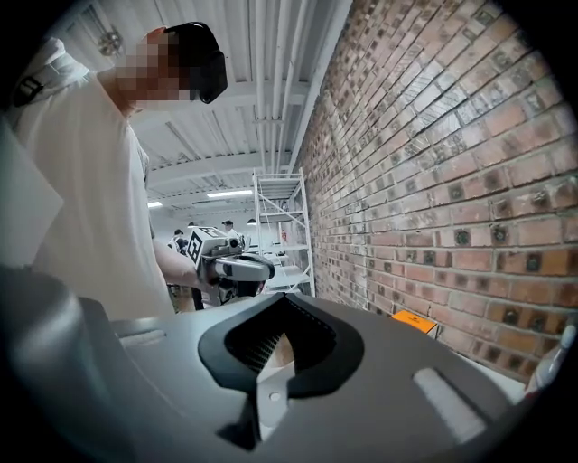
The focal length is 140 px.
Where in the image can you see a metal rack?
(281, 225)

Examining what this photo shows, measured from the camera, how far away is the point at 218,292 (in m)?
0.235
